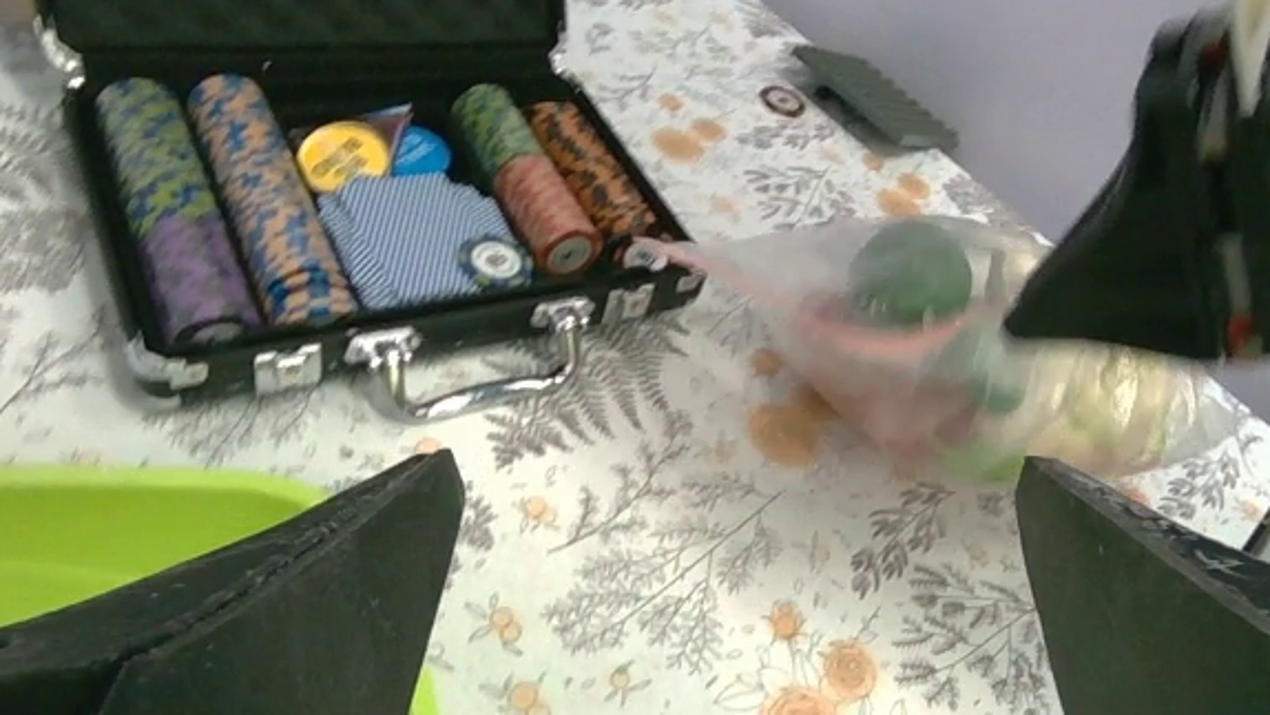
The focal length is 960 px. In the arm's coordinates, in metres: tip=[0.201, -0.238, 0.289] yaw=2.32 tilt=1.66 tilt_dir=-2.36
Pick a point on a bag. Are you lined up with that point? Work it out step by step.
Bag: pixel (959, 359)
Spot straight below the gripper: below the image
Error right in the image ≈ 0.145 m
Error up in the image ≈ 0.196 m
Image right, in the arm's axes = (cos(yaw), sin(yaw)) = (cos(2.32), sin(2.32)) = (-0.681, 0.732)
Image up, in the arm's axes = (-sin(yaw), cos(yaw)) = (-0.732, -0.681)
Move = error right * image right + error up * image up = 0.145 * (-0.681, 0.732) + 0.196 * (-0.732, -0.681) = (-0.242, -0.027) m
Target = tip + move = (0.201, -0.238) + (-0.242, -0.027) = (-0.041, -0.265) m
Distance to move = sqrt((-0.242)^2 + (-0.027)^2) = 0.244 m
Lined up (within 0.02 m)? 0.244 >= 0.02, so no
